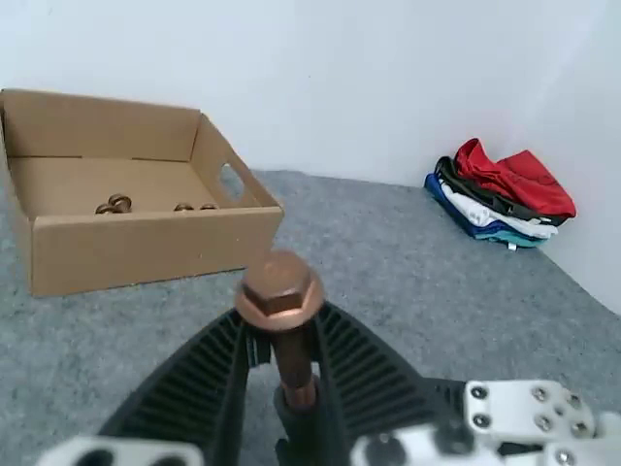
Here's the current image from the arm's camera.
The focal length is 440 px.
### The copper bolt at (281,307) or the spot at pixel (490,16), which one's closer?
Going with the copper bolt at (281,307).

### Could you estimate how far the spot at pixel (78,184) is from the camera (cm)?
The spot at pixel (78,184) sits about 40.9cm away.

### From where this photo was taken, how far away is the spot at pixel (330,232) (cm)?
Roughly 51.2cm.

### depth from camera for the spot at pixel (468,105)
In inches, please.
The camera is 26.5in from the spot at pixel (468,105).

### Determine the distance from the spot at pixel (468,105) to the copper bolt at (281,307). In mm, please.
It's about 653mm.

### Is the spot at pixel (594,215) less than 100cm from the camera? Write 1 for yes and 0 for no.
1

